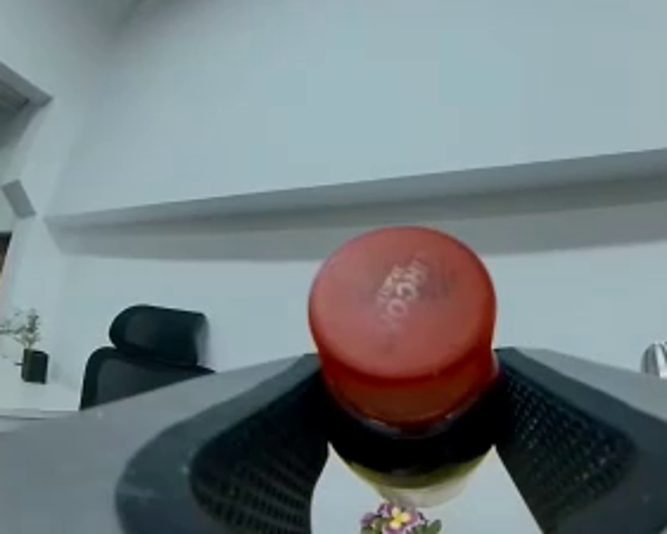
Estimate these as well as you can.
The point at (153, 100) lies at roughly 145.9 centimetres from the camera.
The point at (478, 487) and the point at (335, 1) differ in depth, and the closer of them is the point at (478, 487).
In camera coordinates, the point at (316, 81) has a depth of 99.3 centimetres.
A string stretched from the point at (540, 229) to the point at (153, 100) would measure 162.5 centimetres.
